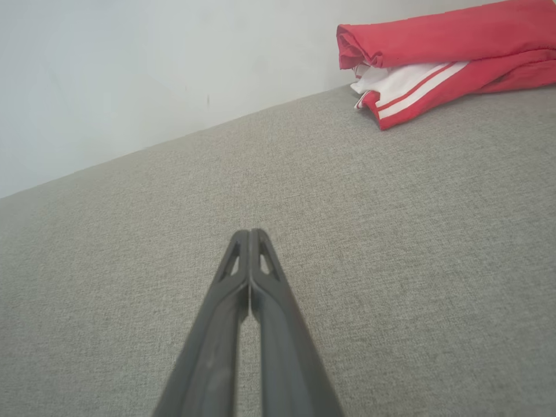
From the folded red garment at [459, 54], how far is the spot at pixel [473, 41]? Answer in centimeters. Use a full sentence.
Measured point to point, the folded red garment at [459, 54] and the spot at pixel [473, 41] are 1.8 cm apart.
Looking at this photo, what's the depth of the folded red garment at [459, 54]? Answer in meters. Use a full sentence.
The estimated depth of the folded red garment at [459, 54] from the camera is 0.280 m.
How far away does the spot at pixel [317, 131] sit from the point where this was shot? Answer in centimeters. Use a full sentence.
From where the picture was taken, the spot at pixel [317, 131] is about 30.6 cm away.
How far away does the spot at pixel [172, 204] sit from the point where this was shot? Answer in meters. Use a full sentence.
The distance from the camera to the spot at pixel [172, 204] is 0.265 m.
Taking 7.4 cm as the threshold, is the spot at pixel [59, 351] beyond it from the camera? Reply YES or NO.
YES
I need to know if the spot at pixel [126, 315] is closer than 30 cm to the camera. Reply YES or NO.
YES
